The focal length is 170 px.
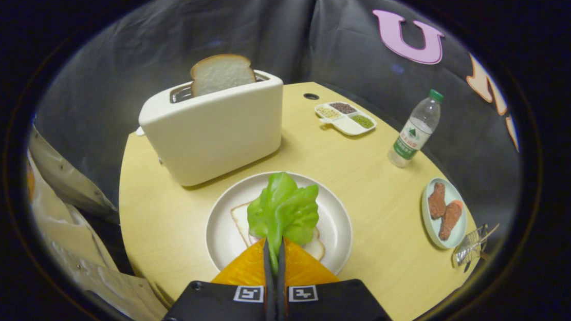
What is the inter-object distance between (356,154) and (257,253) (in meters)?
0.334

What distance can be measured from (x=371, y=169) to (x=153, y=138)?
15.80 inches

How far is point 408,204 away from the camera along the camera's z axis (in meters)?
0.277

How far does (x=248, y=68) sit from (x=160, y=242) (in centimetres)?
35.1

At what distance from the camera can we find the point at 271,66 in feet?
2.293

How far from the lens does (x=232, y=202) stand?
241mm

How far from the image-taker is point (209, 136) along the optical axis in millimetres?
214

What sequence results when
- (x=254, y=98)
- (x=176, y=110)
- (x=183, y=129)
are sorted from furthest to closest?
(x=254, y=98)
(x=183, y=129)
(x=176, y=110)

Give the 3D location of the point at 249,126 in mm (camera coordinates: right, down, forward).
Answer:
(-53, -59, 242)

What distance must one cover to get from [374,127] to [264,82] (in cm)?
35.4

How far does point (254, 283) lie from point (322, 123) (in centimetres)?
43.6

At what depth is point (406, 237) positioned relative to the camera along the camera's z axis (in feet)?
0.744

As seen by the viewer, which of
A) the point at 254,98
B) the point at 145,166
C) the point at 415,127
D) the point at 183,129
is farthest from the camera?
the point at 145,166

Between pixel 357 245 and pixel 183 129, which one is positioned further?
pixel 357 245

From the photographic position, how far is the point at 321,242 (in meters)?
0.204

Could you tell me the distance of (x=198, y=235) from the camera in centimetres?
21.3

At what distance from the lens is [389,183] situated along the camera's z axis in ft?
1.029

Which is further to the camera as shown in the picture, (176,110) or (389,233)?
(389,233)

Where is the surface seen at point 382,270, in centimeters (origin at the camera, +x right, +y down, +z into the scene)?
(16.9, 20.4, 18.6)

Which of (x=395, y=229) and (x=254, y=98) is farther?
(x=395, y=229)

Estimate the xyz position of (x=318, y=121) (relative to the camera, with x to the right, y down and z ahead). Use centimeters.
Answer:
(9.1, -12.2, 44.4)

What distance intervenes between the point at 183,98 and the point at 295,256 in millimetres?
263

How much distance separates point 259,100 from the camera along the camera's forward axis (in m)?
0.217
